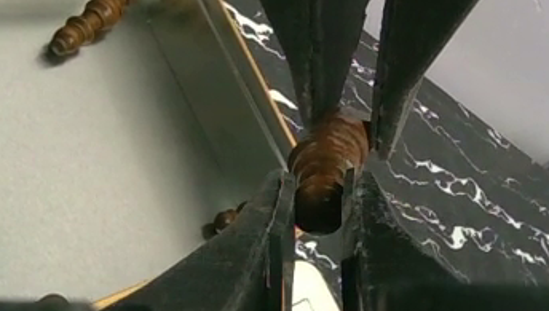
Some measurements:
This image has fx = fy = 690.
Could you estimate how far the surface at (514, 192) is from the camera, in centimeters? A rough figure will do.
roughly 66cm
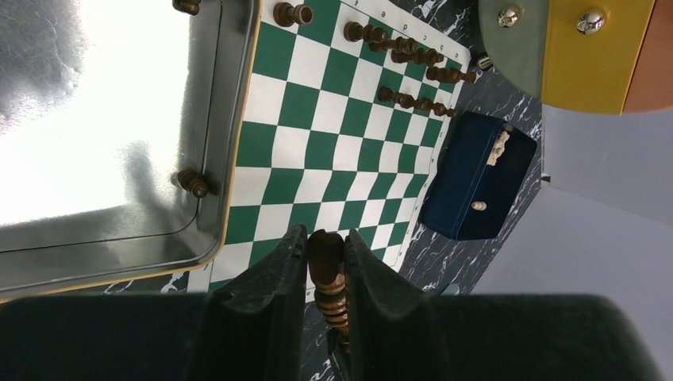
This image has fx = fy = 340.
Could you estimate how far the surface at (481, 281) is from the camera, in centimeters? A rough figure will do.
roughly 85cm
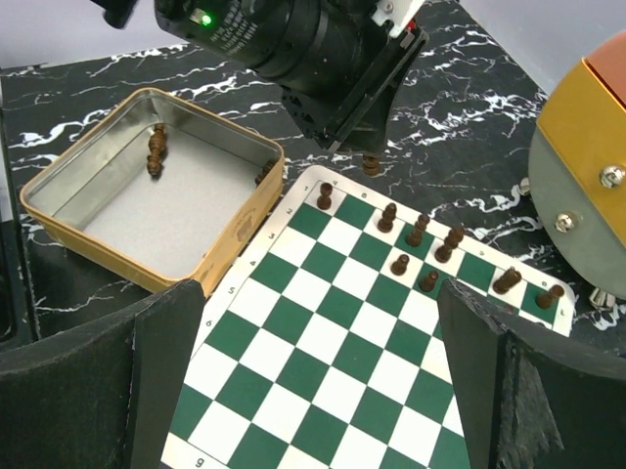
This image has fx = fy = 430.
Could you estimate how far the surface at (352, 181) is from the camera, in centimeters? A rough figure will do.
roughly 50cm
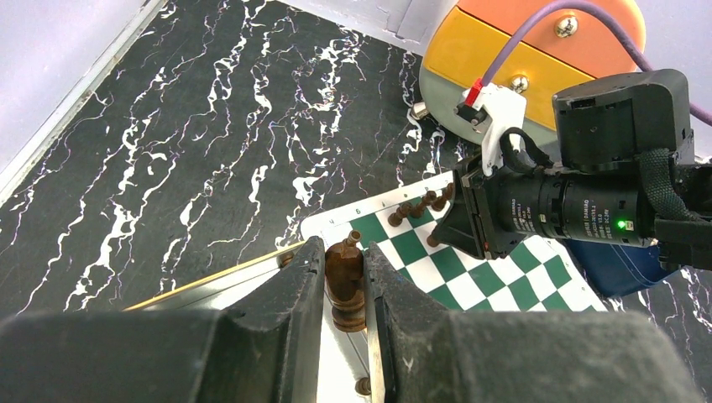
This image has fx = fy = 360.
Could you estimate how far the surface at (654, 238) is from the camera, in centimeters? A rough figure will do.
roughly 25cm
